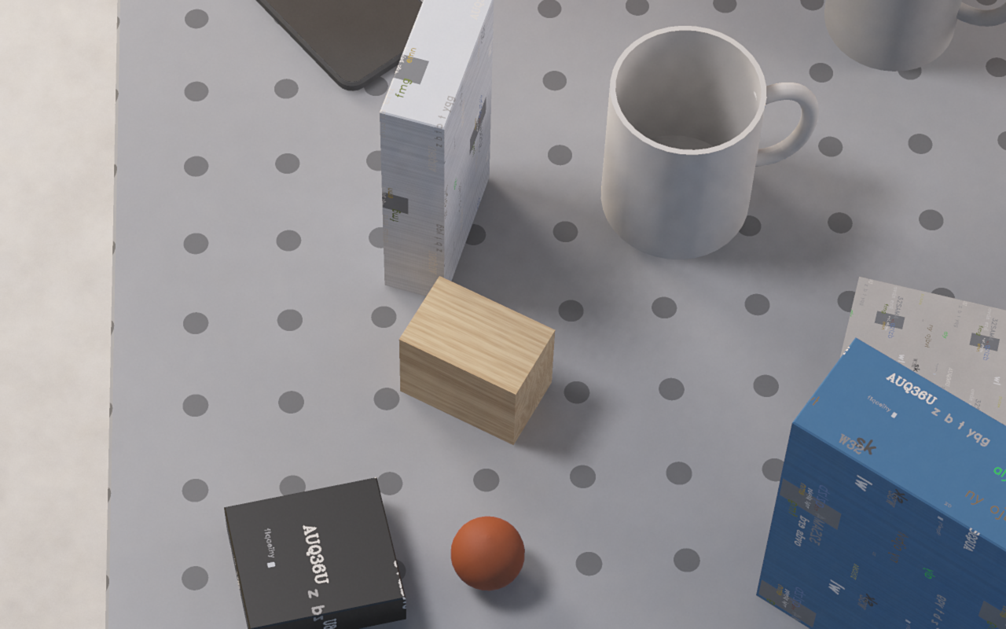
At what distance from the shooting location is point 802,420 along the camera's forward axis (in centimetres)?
146.1

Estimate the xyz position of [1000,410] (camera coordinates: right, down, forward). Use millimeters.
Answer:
(275, 53, 1675)

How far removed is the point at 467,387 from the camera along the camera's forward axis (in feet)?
5.391

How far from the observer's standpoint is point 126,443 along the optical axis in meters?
1.668

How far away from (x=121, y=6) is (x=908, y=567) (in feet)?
2.038

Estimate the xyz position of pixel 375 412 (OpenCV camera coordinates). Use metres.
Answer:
(-0.071, 0.054, 1.680)

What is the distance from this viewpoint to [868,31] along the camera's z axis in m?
1.779

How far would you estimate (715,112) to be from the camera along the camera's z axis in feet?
5.715

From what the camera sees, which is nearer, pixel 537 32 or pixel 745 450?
pixel 745 450

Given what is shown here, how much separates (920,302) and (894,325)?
0.022 m

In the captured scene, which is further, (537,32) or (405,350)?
(537,32)

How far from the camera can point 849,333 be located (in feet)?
5.571

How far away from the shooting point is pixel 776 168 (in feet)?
5.802

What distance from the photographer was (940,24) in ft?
5.832

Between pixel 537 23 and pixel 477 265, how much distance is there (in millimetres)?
175

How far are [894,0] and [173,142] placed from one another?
1.402 feet

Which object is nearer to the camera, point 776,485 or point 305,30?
point 776,485

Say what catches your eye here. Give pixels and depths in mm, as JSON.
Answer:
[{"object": "block", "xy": [476, 360], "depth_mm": 1632}]
